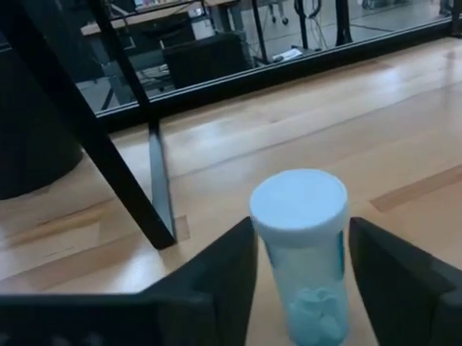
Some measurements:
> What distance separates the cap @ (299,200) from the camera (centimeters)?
I'd say 8.5 cm.
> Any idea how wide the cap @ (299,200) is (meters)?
Something like 0.025 m.
